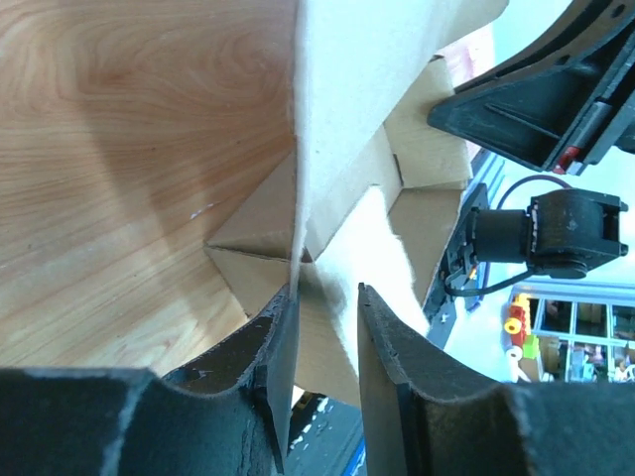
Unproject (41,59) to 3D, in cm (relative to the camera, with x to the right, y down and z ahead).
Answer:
(-7.7, -5.0, 12.1)

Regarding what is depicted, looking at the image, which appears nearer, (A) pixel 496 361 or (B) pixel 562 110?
(B) pixel 562 110

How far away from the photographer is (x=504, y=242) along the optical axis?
467mm

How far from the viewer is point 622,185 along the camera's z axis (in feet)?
2.200

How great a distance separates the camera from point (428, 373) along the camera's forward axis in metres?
0.074

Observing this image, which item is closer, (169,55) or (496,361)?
(169,55)

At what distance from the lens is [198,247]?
170 mm

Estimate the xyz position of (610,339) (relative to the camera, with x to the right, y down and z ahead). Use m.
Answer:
(2.904, 1.008, 4.104)

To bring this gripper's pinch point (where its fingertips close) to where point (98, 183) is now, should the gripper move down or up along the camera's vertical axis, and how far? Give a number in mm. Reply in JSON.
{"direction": "up", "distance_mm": 36}

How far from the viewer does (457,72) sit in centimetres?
47.5

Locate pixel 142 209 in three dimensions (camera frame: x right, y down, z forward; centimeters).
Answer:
(-6.0, -1.0, 14.9)

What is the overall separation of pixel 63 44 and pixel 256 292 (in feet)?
0.340

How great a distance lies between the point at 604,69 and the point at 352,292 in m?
0.195

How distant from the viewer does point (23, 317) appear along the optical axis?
0.119 m

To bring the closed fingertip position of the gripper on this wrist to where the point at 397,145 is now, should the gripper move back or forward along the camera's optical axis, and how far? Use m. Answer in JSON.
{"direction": "forward", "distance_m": 0.143}

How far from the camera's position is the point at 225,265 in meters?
0.173

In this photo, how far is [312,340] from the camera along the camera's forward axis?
0.166 metres

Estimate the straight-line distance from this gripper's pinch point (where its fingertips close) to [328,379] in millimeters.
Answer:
51

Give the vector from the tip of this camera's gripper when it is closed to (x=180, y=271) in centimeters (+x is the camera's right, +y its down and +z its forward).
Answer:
(-5.5, -0.6, 1.4)

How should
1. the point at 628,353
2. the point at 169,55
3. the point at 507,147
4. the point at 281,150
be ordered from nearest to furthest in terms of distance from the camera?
the point at 169,55 < the point at 281,150 < the point at 507,147 < the point at 628,353

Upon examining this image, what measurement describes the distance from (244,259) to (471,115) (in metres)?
0.178

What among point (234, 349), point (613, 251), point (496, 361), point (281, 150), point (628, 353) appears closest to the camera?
point (234, 349)

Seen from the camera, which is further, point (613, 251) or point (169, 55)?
point (613, 251)

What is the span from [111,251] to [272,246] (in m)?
0.053

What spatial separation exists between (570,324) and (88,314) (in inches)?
202.64

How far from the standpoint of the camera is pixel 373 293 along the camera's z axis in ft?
0.430

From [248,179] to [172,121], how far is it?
0.145 ft
